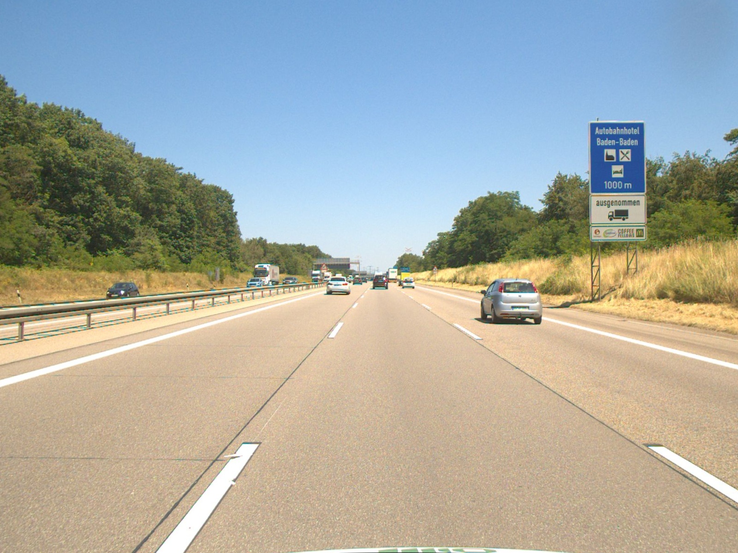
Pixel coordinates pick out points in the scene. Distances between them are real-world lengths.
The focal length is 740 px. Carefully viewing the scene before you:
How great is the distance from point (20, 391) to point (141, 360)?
3599 mm

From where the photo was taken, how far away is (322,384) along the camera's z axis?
35.0 ft

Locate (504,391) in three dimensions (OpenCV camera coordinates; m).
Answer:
(1.82, 1.48, 9.94)

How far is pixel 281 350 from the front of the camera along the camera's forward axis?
50.3 ft

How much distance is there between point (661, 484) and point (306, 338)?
13285mm

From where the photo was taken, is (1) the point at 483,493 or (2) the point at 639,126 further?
(2) the point at 639,126

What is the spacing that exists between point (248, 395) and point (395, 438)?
3.15 m

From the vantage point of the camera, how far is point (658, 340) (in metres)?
18.4

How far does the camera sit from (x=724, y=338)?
19.0 metres

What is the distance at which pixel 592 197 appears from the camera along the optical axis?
3845 centimetres

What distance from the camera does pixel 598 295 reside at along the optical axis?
4035 centimetres

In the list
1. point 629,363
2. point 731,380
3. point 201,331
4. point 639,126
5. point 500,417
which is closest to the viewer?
point 500,417

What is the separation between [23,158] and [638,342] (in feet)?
250

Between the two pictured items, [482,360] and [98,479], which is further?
[482,360]

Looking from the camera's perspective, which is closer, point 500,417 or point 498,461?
point 498,461

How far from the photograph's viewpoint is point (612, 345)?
55.4ft

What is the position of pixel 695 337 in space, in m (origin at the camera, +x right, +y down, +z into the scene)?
(8.51, 1.53, 19.11)

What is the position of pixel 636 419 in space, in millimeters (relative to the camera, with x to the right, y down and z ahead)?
(2911, 1481, 8013)

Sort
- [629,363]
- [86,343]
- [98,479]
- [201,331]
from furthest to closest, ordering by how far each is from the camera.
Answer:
[201,331]
[86,343]
[629,363]
[98,479]

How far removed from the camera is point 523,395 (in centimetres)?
968

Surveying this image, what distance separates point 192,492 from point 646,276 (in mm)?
34325

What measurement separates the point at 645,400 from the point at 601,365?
12.5 feet

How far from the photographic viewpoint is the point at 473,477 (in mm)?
5720
